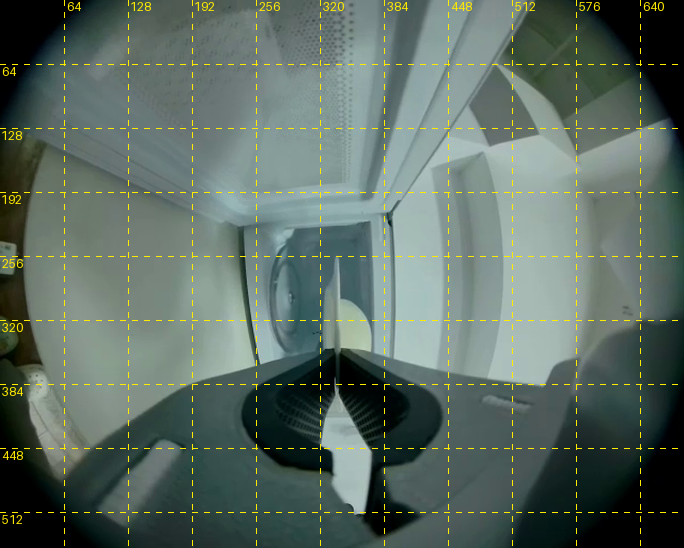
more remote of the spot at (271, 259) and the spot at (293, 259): the spot at (293, 259)
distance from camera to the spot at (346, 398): 9.5 centimetres
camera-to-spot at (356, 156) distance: 11.8 centimetres
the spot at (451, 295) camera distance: 58.5 centimetres
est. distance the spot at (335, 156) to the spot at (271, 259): 21.3 centimetres
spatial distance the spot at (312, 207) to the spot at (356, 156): 9.1 centimetres
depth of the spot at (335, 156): 12.0 centimetres
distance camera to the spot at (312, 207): 19.4 centimetres
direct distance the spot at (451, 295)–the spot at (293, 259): 62.1 centimetres
